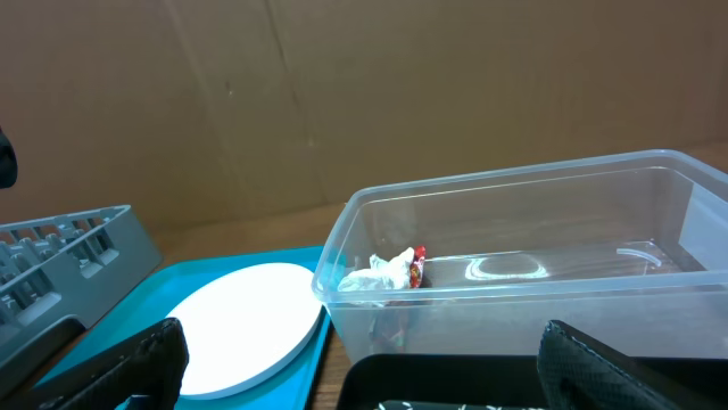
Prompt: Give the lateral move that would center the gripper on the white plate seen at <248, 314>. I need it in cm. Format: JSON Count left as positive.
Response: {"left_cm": 12.8}

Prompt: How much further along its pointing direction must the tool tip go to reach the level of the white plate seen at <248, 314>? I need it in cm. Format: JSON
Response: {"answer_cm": 25.3}

